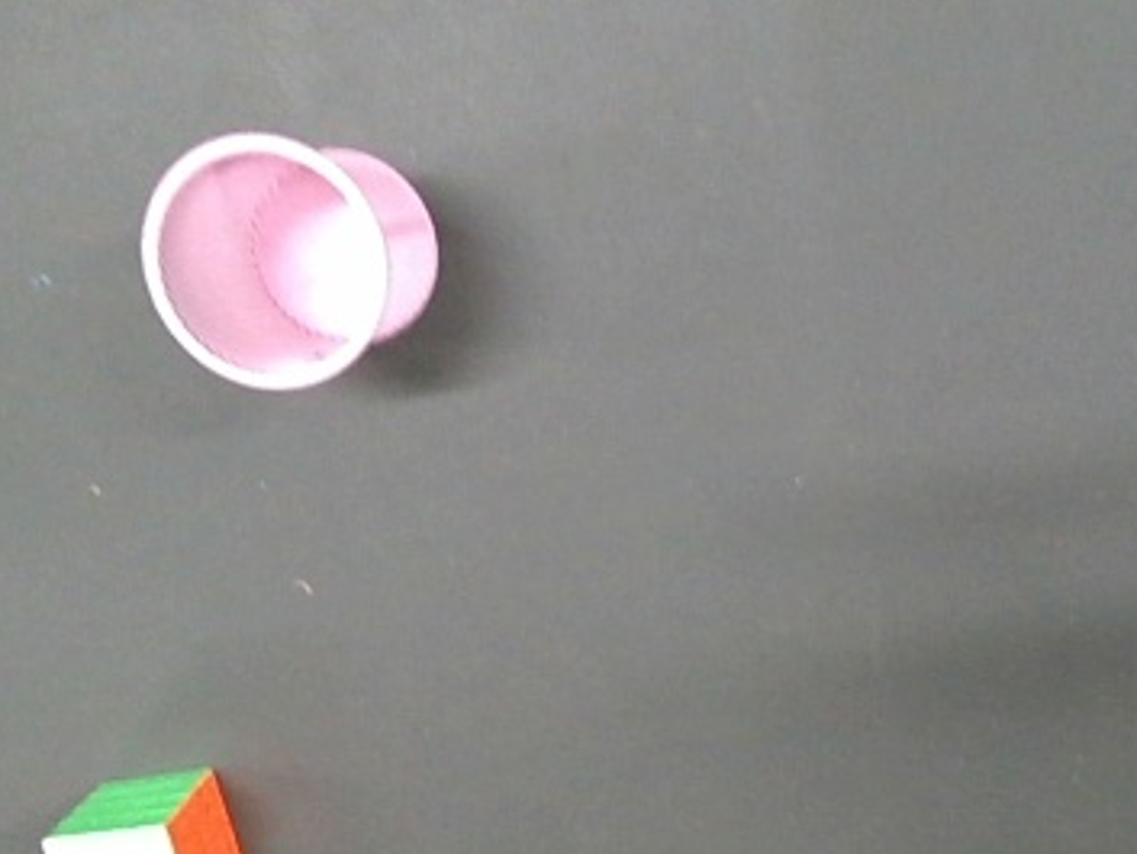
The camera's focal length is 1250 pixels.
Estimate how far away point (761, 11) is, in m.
0.508
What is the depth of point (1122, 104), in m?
0.516
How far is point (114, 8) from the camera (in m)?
0.512
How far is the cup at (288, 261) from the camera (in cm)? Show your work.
True size ≈ 11.7 cm
Endpoints: (143, 261), (436, 261)
Size in pixels = 436 - 143 = 293 px
Depth = focal length · true size / size in pixels = 1250 · 11.7 / 293 = 49.9 cm
